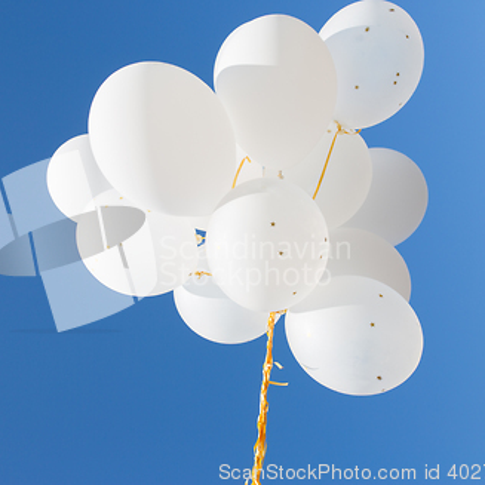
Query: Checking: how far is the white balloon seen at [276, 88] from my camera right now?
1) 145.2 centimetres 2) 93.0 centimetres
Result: 1
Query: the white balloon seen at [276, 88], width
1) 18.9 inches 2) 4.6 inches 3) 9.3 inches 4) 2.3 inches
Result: 3
